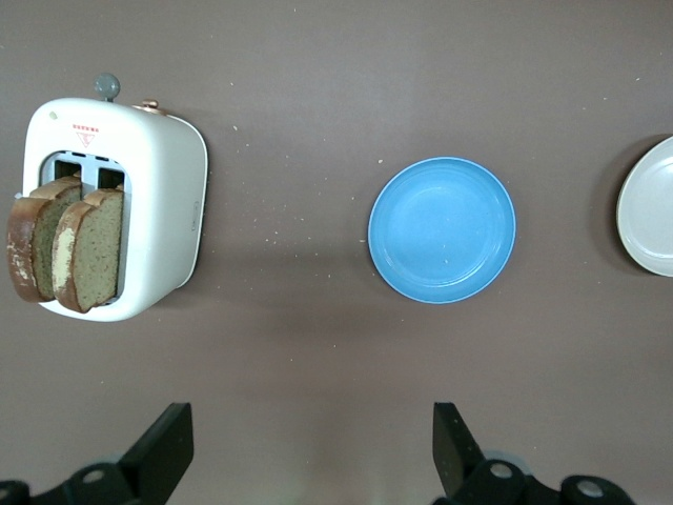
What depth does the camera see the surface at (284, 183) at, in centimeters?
Roughly 55.2 cm
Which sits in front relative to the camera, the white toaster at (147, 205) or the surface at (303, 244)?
The white toaster at (147, 205)
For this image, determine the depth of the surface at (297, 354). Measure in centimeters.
Roughly 60.8 cm
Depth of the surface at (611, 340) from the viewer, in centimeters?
Roughly 60.8 cm
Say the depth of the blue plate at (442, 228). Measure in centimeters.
Roughly 56.3 cm
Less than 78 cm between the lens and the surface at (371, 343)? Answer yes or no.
Yes
